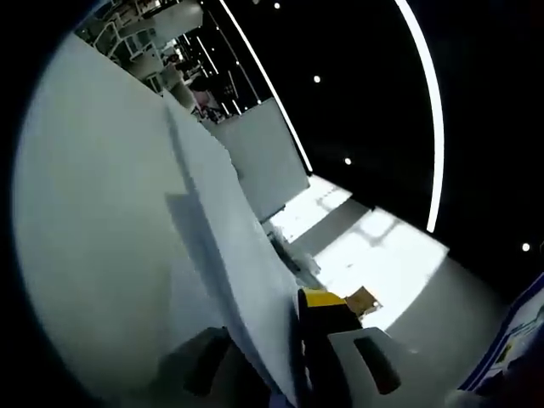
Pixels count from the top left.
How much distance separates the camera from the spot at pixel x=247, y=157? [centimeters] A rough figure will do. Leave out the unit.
128
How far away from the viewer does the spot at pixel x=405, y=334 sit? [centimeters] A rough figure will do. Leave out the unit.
151
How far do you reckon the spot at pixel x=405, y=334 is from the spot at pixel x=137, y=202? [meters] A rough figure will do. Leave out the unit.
2.77
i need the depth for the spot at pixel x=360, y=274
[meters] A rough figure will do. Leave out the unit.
2.50
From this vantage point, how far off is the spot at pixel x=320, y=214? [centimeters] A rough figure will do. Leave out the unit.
392
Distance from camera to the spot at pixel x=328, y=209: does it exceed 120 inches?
Yes
